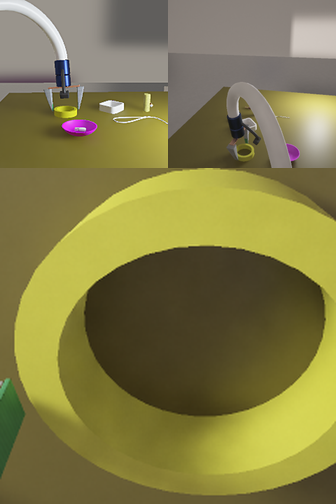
Prompt: How far from the camera would you say the spot at (82, 343) is? In millimetres, please. Digits only.
Response: 108

Prompt: Depth reading at the spot at (261, 284)? In millimetres, please. Digits only.
Response: 98

Prompt: I want to know how far the spot at (15, 291) is from the camera. In millimetres, please. Digits only.
Response: 106

Prompt: The spot at (234, 275) is less than 200 mm from camera, true?
Response: yes

Prompt: Would you say the spot at (265, 222) or the spot at (154, 501) is farther from the camera?
Response: spot at (154, 501)

Prompt: How much distance separates the camera from the spot at (191, 402)? In millimetres, please. Digits only.
Response: 126

